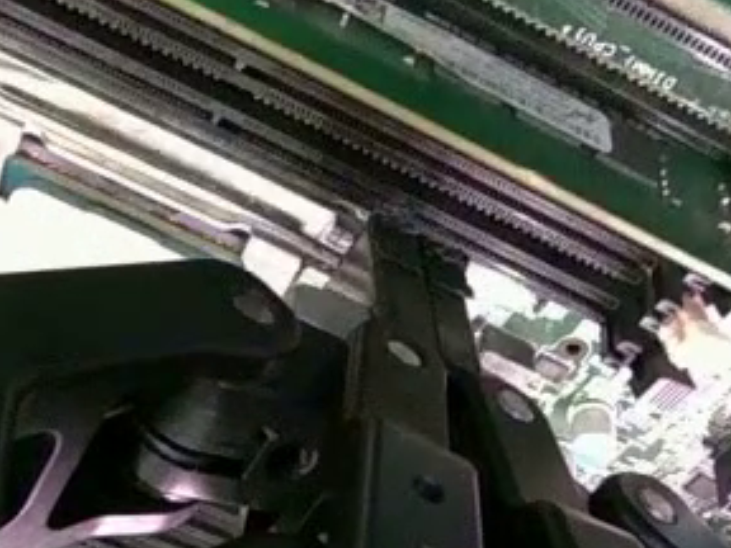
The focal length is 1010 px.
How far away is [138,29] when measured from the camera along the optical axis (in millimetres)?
146

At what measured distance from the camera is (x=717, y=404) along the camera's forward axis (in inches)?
7.18

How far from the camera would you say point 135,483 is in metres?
0.105

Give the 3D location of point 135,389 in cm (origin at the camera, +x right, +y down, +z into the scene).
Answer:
(-2.3, 1.1, 9.8)

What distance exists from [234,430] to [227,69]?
0.063 m

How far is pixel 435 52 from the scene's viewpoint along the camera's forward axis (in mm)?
126

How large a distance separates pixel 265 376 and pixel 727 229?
6.4 cm

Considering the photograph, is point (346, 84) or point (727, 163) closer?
point (346, 84)

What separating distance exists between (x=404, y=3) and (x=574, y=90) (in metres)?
0.026

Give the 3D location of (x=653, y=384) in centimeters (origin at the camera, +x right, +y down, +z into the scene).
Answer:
(4.4, 1.7, 15.6)

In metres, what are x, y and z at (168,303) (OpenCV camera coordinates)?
(-0.020, 0.003, 0.104)

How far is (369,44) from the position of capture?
0.399ft

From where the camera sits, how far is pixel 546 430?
12.3 cm

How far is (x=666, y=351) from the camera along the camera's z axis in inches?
6.21

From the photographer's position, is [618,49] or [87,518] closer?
[87,518]

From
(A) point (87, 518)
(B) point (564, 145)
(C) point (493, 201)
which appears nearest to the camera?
(A) point (87, 518)

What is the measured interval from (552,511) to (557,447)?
0.022m

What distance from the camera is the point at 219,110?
153mm

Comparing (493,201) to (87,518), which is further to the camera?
(493,201)

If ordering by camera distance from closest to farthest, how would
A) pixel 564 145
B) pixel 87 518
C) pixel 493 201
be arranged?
pixel 87 518 < pixel 564 145 < pixel 493 201

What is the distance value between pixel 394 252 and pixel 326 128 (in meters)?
0.023

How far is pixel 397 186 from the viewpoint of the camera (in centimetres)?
15.8
